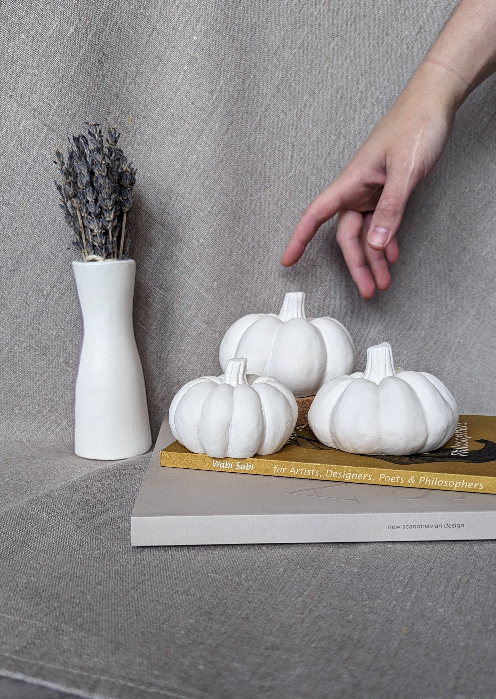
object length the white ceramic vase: 0.132 meters
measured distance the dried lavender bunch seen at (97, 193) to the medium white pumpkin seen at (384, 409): 0.228 meters
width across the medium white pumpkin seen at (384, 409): 0.086 meters
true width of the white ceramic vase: 0.042 meters
